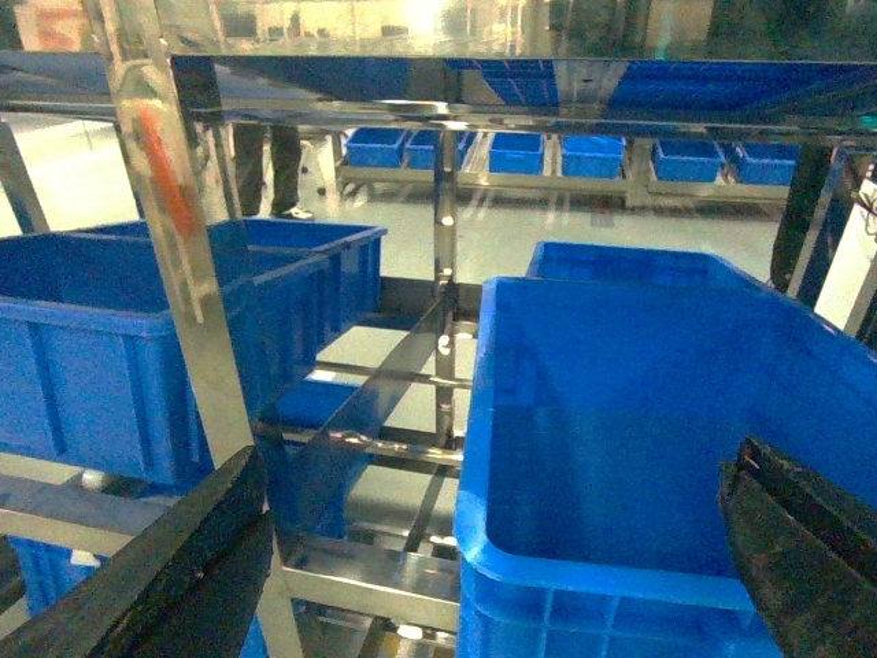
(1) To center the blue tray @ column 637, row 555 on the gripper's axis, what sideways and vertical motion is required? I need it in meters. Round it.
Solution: right 0.15, down 0.32
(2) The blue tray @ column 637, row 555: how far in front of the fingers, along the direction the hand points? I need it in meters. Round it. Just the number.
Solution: 0.23
